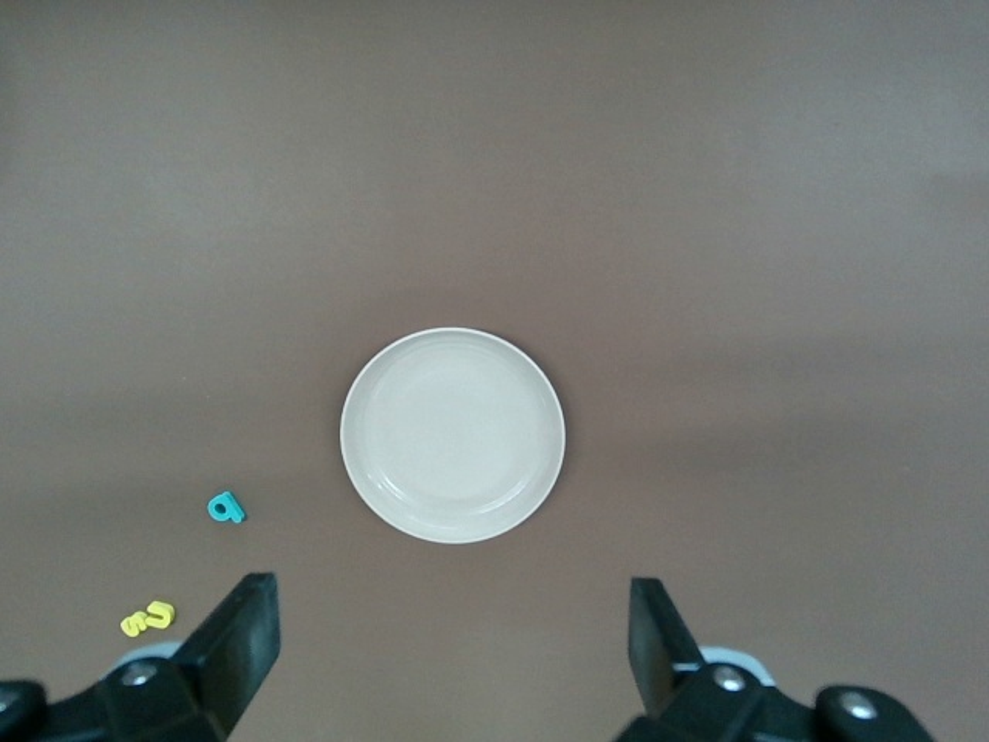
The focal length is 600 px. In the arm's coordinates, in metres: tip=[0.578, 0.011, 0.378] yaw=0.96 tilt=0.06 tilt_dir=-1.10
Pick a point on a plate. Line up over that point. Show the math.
Plate: at (452, 425)
Spot straight below the gripper: (494, 368)
Gap right in the picture ≈ -0.040 m
Gap up in the picture ≈ -0.053 m
Picture right, in the arm's axes = (cos(yaw), sin(yaw)) = (cos(0.96), sin(0.96)) = (0.574, 0.819)
Picture up, in the arm's axes = (-sin(yaw), cos(yaw)) = (-0.819, 0.574)
Move = gap right * picture right + gap up * picture up = -0.040 * (0.574, 0.819) + (-0.053) * (-0.819, 0.574) = (0.020, -0.063) m
New position = tip + move = (0.578, 0.011) + (0.020, -0.063) = (0.598, -0.052) m
Length of the move = sqrt(0.020^2 + (-0.063)^2) = 0.066 m
Lined up before the move (within 0.02 m)? 0.066 >= 0.02, so no
